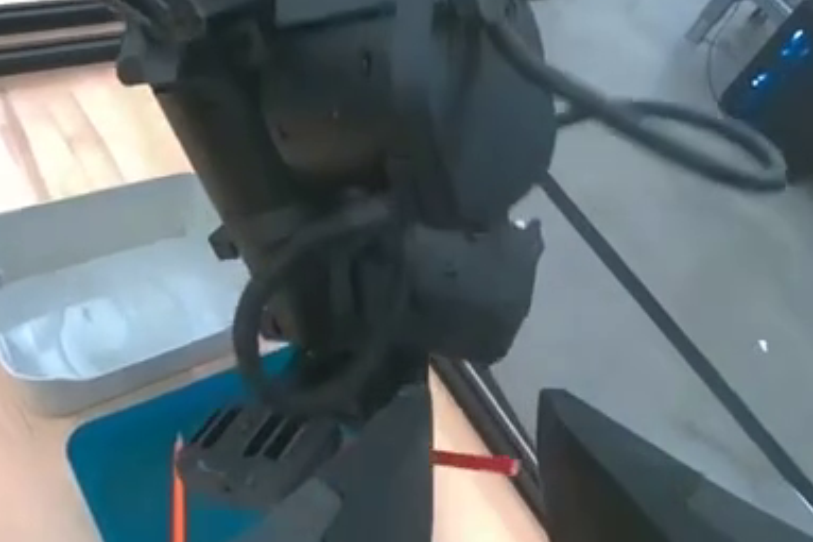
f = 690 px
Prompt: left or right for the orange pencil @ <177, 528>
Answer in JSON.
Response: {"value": "left"}

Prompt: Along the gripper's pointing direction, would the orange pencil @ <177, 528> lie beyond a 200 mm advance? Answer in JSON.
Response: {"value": true}

